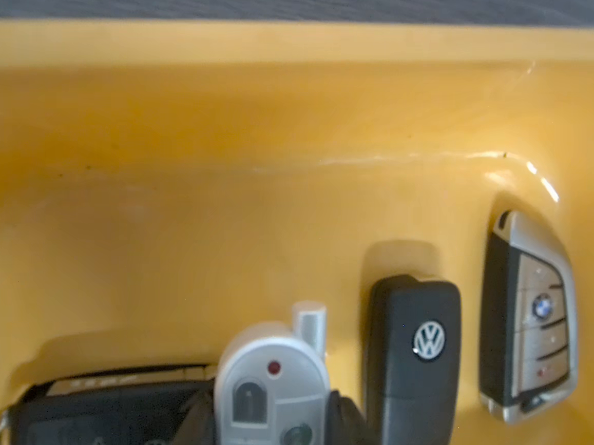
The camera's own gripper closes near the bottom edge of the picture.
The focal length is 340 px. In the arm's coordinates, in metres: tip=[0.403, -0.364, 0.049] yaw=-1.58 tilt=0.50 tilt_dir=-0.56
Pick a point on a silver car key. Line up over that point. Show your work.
Silver car key: at (270, 384)
Going straight down, the gripper lands at: (266, 420)
Gap right in the picture ≈ -0.002 m
Gap up in the picture ≈ 0.016 m
Picture right, in the arm's axes = (cos(yaw), sin(yaw)) = (cos(-1.58), sin(-1.58)) = (-0.009, -1.000)
Picture up, in the arm's axes = (-sin(yaw), cos(yaw)) = (1.000, -0.009)
Move = gap right × picture right + gap up × picture up = -0.002 × (-0.009, -1.000) + 0.016 × (1.000, -0.009) = (0.016, 0.002) m
New position = tip + move = (0.403, -0.364) + (0.016, 0.002) = (0.419, -0.362) m
Length of the move = √(0.016² + 0.002²) = 0.016 m
Lined up to begin with (within 0.02 m)? 0.016 < 0.02, so yes
